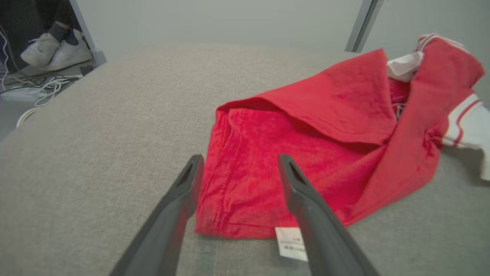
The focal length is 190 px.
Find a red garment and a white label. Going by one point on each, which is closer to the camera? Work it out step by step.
Red garment: pixel (322, 120), depth: about 18.4 cm
White label: pixel (289, 238), depth: about 12.8 cm
Depths: 12.8 < 18.4
Closer to the camera: white label
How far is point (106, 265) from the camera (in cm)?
12.3
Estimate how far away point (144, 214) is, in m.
0.142
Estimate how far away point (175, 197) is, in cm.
7.5
